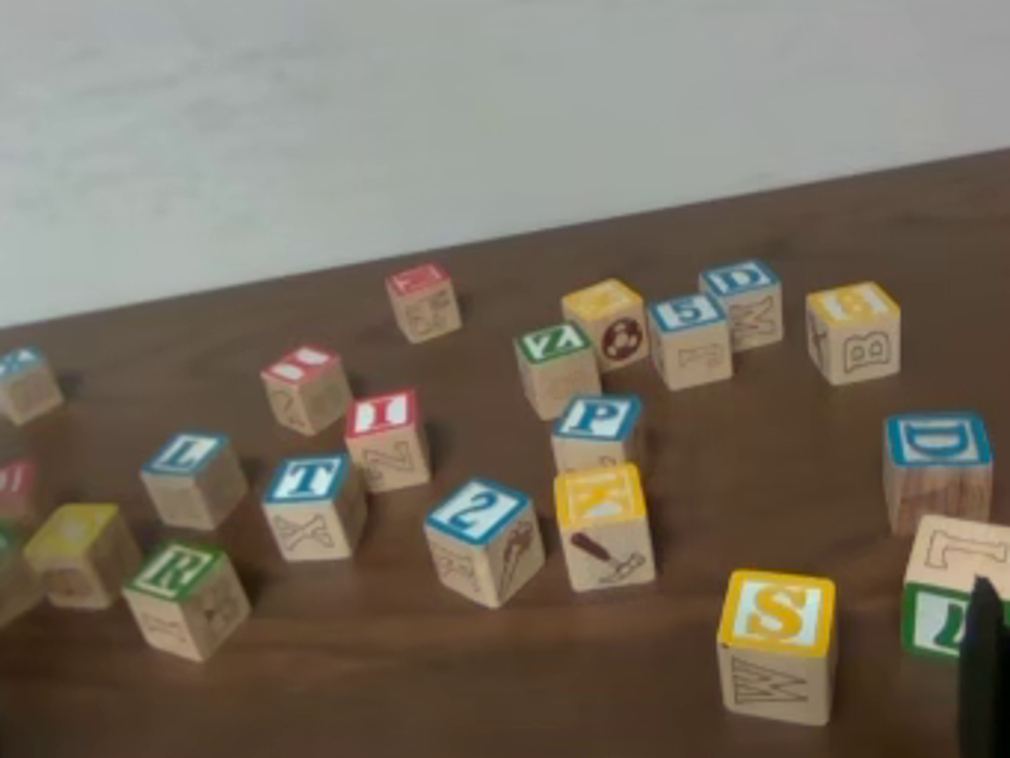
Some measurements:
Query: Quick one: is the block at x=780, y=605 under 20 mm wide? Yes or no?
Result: no
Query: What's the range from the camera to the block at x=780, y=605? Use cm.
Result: 27.8 cm
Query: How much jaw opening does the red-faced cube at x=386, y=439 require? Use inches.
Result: 1.3 in
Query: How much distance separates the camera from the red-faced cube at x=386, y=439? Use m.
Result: 0.402 m
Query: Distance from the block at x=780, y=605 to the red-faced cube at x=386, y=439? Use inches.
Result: 7.1 in
